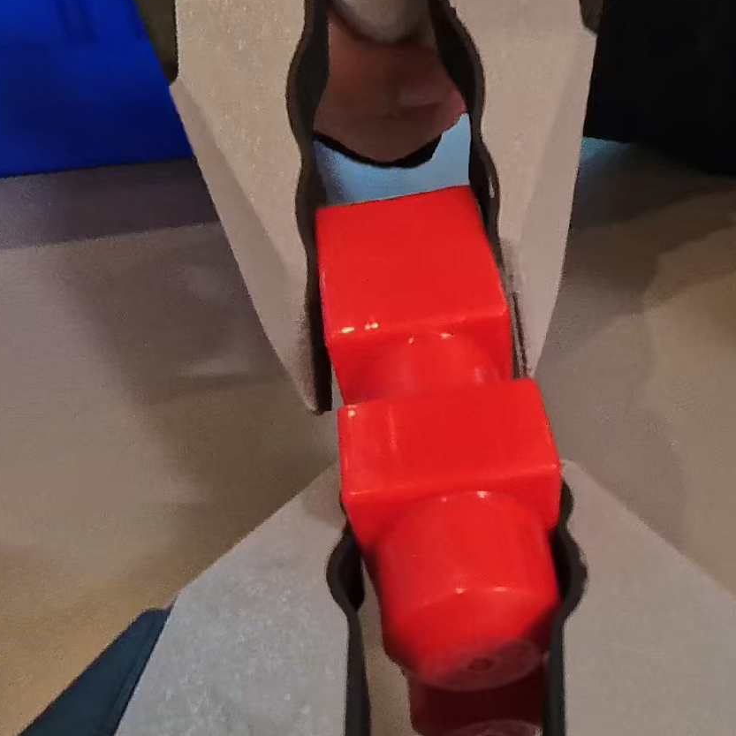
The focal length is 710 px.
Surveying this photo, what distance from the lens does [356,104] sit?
0.211 meters

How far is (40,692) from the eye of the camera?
0.627ft

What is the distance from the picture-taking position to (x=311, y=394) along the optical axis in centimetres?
14.2

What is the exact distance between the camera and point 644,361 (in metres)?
0.276

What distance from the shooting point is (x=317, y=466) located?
0.796 feet

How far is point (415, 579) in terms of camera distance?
0.092 metres

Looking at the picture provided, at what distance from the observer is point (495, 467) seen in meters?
0.098

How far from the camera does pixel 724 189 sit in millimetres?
354

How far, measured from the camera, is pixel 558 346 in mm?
281
